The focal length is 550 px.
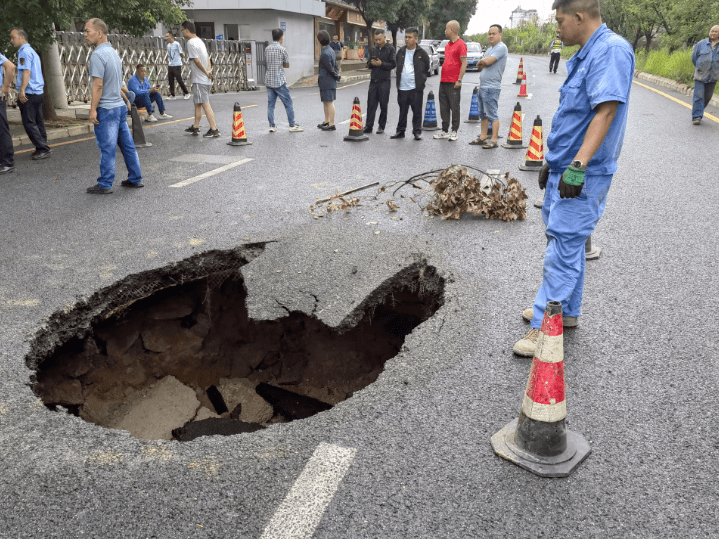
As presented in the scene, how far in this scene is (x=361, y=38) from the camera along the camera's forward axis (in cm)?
5566

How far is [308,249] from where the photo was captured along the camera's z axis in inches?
194

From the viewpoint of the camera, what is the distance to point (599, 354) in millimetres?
3338

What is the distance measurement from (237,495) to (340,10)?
4414 centimetres

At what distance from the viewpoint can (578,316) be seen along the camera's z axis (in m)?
3.64

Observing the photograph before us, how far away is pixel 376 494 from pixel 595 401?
134cm

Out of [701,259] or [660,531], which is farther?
[701,259]

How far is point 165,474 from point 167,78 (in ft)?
70.7

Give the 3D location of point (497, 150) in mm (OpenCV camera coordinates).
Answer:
(2481, -2140, 9973)

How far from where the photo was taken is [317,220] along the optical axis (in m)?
5.80

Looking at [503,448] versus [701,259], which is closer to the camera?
[503,448]

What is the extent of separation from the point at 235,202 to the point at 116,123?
73.3 inches

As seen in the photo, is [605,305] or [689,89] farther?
[689,89]

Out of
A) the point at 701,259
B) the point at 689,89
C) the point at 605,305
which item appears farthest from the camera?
the point at 689,89

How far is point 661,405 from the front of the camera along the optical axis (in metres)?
2.84

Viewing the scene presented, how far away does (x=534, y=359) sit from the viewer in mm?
2466

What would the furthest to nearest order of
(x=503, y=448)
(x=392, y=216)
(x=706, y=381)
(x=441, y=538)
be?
1. (x=392, y=216)
2. (x=706, y=381)
3. (x=503, y=448)
4. (x=441, y=538)

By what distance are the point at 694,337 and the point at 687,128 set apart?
10.5 m

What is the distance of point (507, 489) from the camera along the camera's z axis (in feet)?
7.54

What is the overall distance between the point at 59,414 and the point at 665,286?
4218 mm

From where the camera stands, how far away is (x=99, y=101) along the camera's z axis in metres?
6.66

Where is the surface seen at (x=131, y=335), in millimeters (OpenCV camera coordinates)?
(-1806, 523, 4359)

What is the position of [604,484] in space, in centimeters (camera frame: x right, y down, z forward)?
(103, 90, 233)
